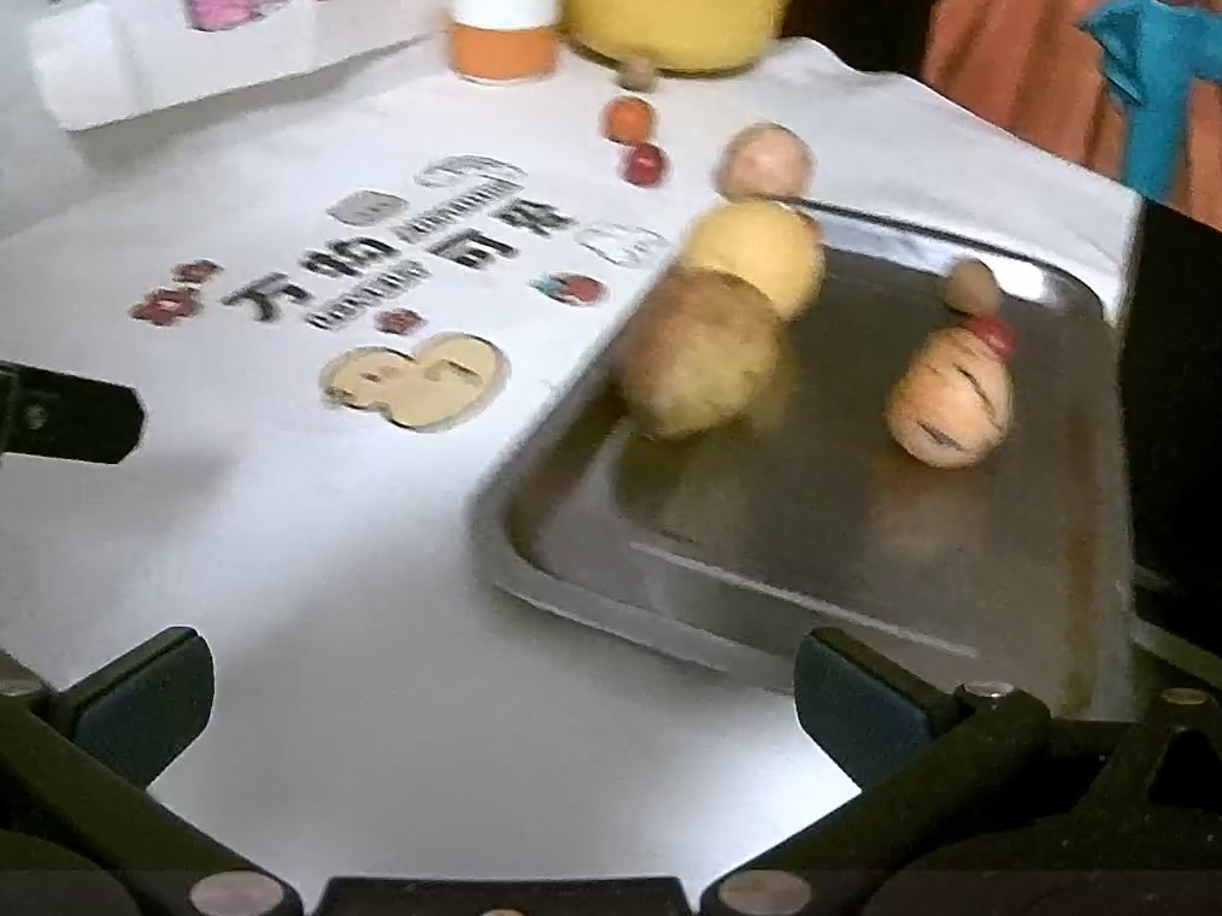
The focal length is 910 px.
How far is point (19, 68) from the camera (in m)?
0.396
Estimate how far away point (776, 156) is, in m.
0.452
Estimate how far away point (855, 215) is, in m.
0.437
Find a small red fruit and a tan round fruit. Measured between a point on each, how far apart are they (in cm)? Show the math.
Small red fruit: pixel (644, 166), depth ≈ 47.9 cm
Tan round fruit: pixel (764, 242), depth ≈ 34.3 cm
Offset in the image plane ≈ 7.3 cm
Depth offset = 47.9 - 34.3 = 13.6 cm
Distance = sqrt(offset in the image plane^2 + depth offset^2) = sqrt(7.3^2 + 13.6^2) = 15.4 cm
